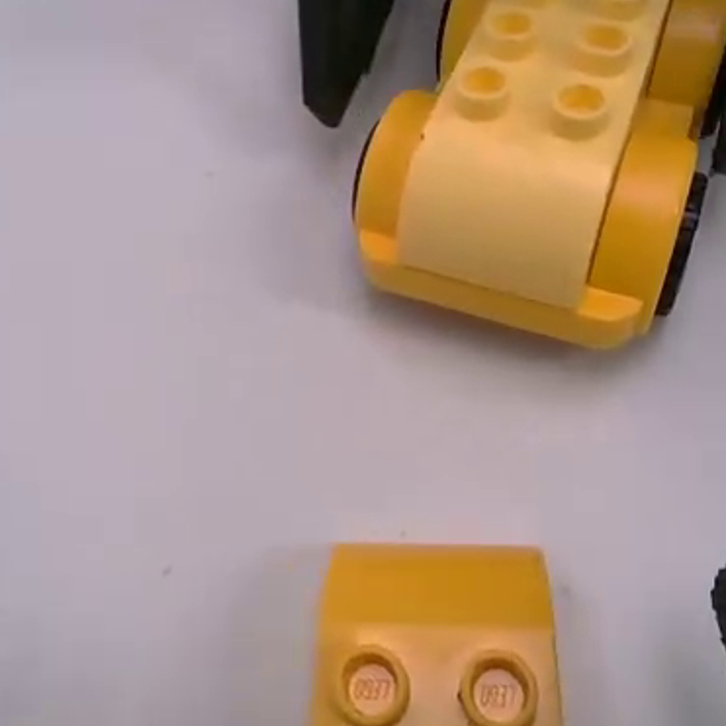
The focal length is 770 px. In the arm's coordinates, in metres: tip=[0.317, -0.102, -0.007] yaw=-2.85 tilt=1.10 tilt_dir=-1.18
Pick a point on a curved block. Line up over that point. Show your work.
Curved block: at (441, 656)
Spot straight below the gripper: (361, 603)
Gap right in the image ≈ 0.010 m
Gap up in the image ≈ -0.007 m
Image right, in the arm's axes = (cos(yaw), sin(yaw)) = (cos(-2.85), sin(-2.85)) = (-0.958, -0.287)
Image up, in the arm's axes = (-sin(yaw), cos(yaw)) = (0.287, -0.958)
Move = gap right × image right + gap up × image up = 0.010 × (-0.958, -0.287) + (-0.007) × (0.287, -0.958) = (-0.012, 0.004) m
Goal = tip + move = (0.317, -0.102) + (-0.012, 0.004) = (0.305, -0.098) m
Length of the move = √((-0.012)² + 0.004²) = 0.013 m
Already lined up (within 0.02 m)? 0.013 < 0.02, so yes
